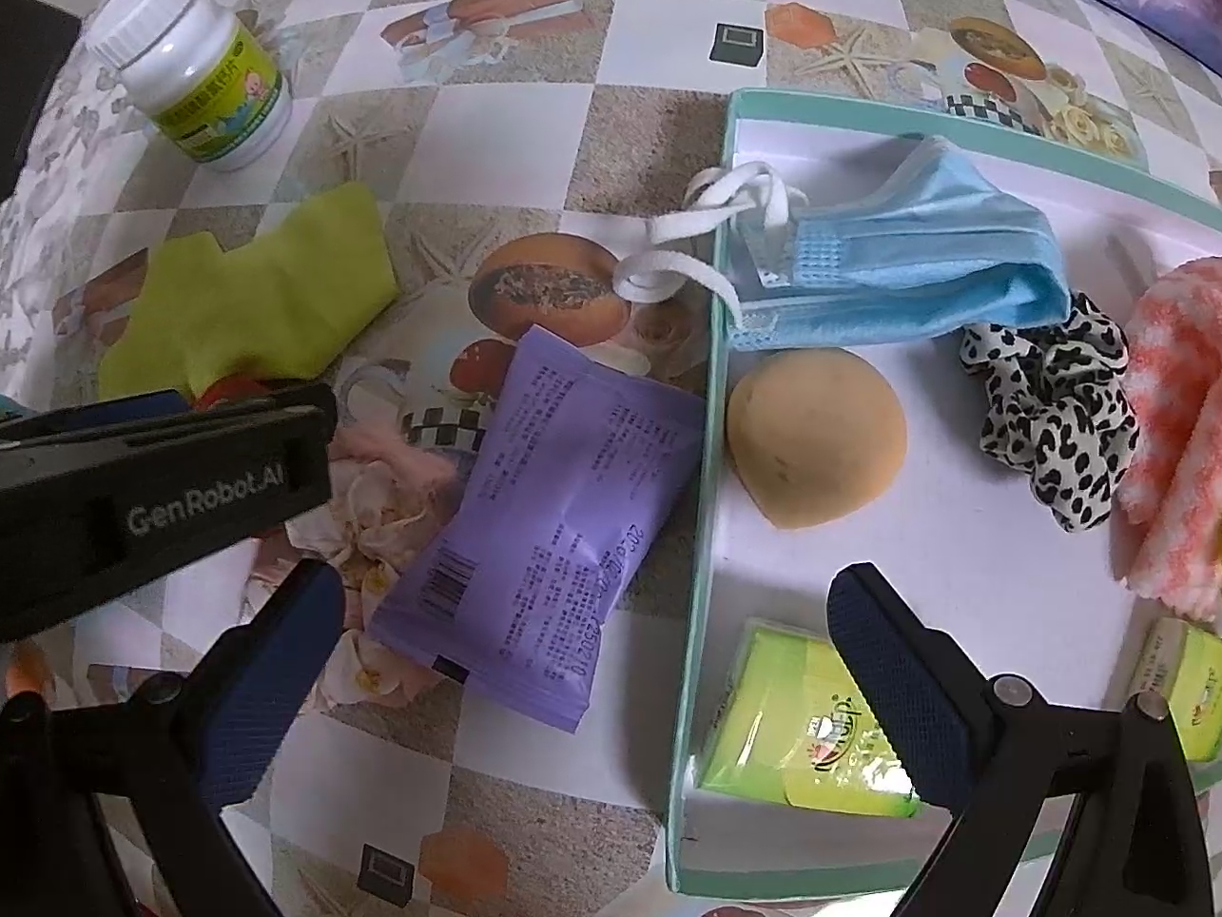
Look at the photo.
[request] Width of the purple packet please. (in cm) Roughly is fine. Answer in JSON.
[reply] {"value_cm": 5}
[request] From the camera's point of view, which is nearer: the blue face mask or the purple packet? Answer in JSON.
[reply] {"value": "blue face mask"}
